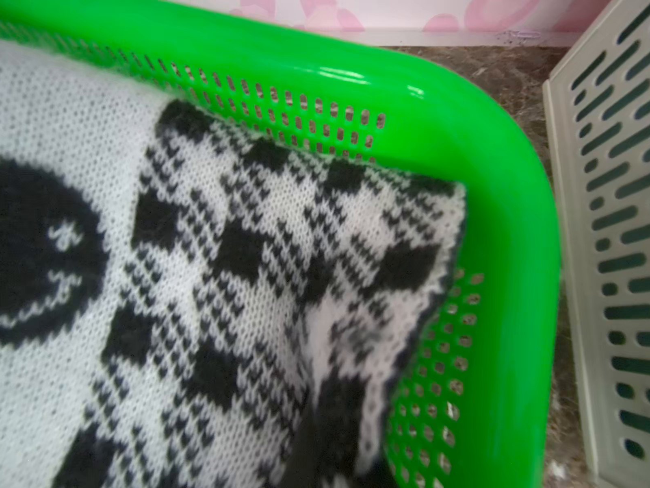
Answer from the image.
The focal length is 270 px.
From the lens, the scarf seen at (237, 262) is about 12.3 cm away.
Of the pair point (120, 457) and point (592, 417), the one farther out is point (592, 417).
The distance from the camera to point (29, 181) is 11.2 cm.
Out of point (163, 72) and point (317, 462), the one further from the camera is point (163, 72).
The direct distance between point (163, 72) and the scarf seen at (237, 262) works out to 9.3 cm.
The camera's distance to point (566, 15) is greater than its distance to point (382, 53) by 12.6 cm.
